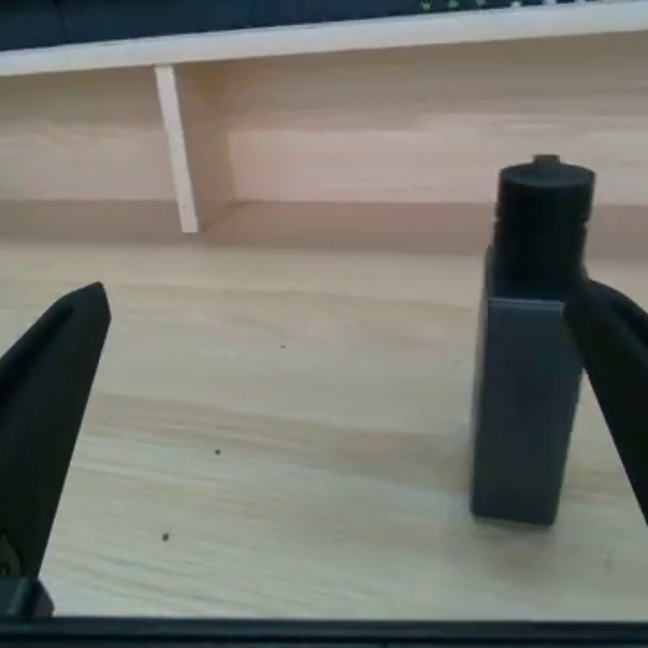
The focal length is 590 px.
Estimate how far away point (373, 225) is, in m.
0.524
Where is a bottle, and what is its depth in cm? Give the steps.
Location: (526, 389)
Opposite edges: (514, 520), (549, 154)
Span in pixels = √((549 - 514)² + (520 - 154)²) = 368 px
Physical span ≈ 13.8 cm
Depth = focal length · physical span / span in pixels = 590 · 13.8 / 368 = 22.1 cm
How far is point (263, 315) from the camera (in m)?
0.401
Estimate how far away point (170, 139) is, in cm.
53.5
